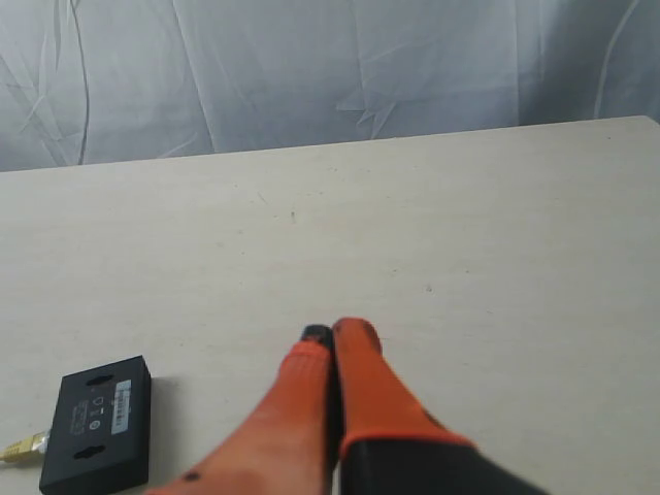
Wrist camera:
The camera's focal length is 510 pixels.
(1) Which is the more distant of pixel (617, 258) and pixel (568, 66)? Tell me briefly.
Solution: As for pixel (617, 258) and pixel (568, 66), the farther away is pixel (568, 66).
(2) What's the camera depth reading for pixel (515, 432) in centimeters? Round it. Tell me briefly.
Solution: Relative to the camera, pixel (515, 432) sits at a depth of 30 centimetres.
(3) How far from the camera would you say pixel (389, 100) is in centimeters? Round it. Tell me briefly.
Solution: The depth of pixel (389, 100) is 77 centimetres.
